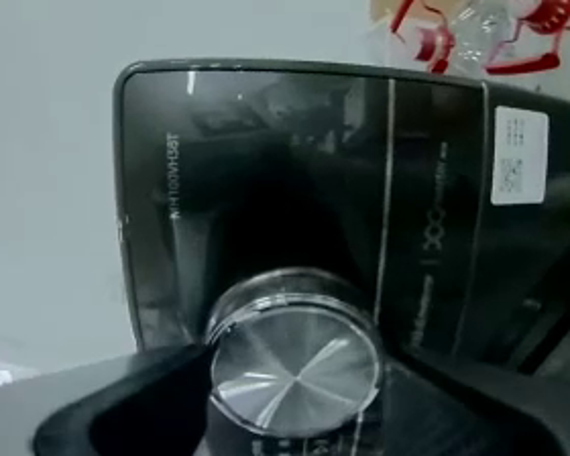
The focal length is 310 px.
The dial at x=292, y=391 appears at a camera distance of 9.9 cm.
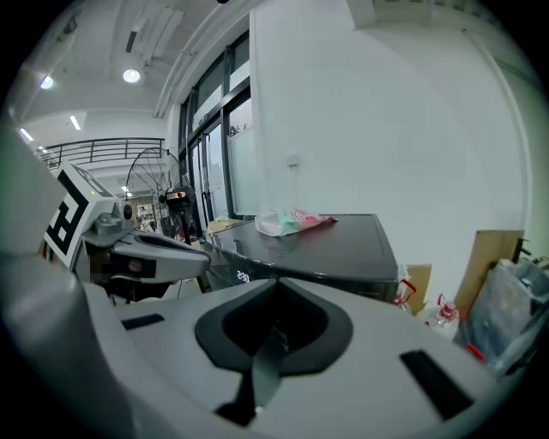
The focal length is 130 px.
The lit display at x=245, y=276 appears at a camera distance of 26.9 cm.
